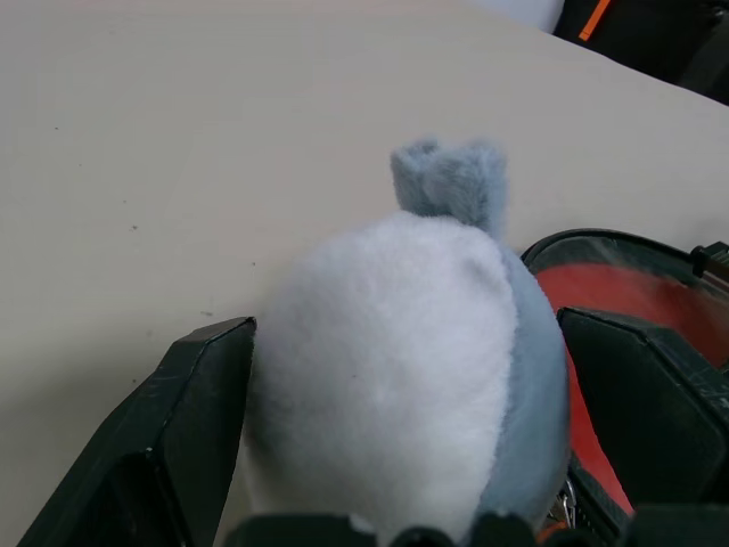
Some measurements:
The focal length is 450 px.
the spot at [306, 349] depth from viewpoint:
8 centimetres
Euclidean the spot at [352, 481]–the spot at [306, 349]:
2 centimetres
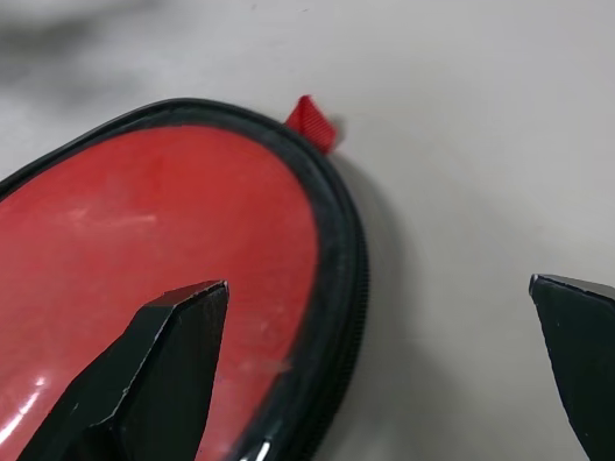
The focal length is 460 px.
the spot at [593, 423] depth from viewpoint:
7 centimetres
Euclidean the spot at [131, 8]–the spot at [20, 373]:
21 centimetres
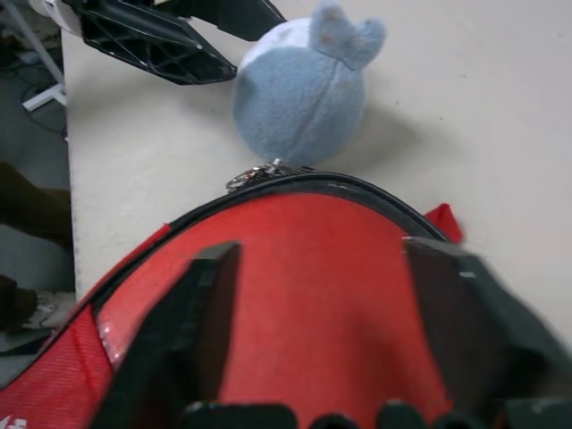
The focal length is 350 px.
the spot at [107, 239] depth from viewpoint:
21 centimetres
Euclidean the spot at [417, 231]–the spot at [107, 239]:
18 centimetres
